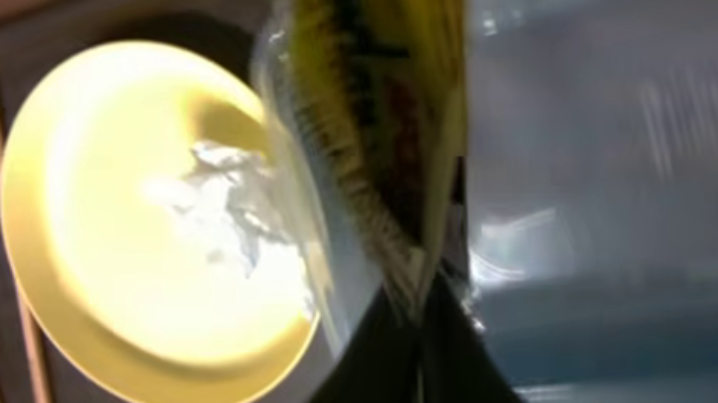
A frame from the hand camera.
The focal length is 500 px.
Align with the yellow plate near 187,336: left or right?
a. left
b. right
a.
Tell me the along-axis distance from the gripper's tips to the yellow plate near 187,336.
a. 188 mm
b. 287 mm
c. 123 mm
c.
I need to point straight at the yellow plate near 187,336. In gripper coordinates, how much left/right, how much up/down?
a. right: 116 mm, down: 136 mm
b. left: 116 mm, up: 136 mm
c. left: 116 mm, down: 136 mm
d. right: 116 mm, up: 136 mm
c.
